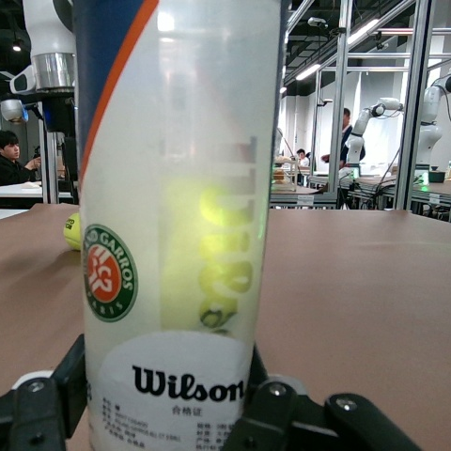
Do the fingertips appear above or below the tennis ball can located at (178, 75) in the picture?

below

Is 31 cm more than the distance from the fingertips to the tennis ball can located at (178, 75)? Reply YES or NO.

YES

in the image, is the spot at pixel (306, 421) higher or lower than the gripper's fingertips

lower

